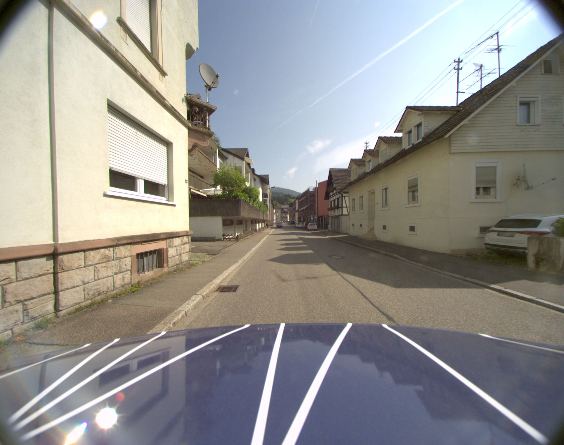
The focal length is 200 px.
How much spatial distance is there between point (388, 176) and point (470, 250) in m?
6.75

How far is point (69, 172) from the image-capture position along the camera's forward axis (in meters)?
3.05

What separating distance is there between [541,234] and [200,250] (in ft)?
44.7

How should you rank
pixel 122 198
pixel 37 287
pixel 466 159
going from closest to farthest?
pixel 37 287
pixel 122 198
pixel 466 159

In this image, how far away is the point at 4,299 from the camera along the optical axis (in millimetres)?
2333

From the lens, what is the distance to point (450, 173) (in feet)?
27.7

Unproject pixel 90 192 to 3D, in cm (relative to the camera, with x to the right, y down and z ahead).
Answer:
(-326, -55, 335)

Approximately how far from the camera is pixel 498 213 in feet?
27.7

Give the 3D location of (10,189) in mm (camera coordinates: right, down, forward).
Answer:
(-3346, -435, 2431)

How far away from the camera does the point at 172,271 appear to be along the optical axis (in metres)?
5.61

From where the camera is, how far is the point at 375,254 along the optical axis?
1069cm

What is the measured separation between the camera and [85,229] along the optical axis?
327cm

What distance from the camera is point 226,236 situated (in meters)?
15.3

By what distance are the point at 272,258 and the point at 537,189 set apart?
11729 mm

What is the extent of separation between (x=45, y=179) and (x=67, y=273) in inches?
53.9

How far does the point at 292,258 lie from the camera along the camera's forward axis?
9090mm

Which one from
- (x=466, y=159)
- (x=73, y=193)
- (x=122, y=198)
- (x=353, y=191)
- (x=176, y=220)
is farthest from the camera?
(x=353, y=191)

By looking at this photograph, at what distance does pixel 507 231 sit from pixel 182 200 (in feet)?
36.6

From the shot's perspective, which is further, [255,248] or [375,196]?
[375,196]

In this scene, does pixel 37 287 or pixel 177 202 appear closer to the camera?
pixel 37 287

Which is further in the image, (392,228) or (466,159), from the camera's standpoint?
(392,228)

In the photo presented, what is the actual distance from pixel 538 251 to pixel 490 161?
476 cm

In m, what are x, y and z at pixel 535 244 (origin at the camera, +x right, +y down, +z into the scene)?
(7.10, 0.57, 5.56)
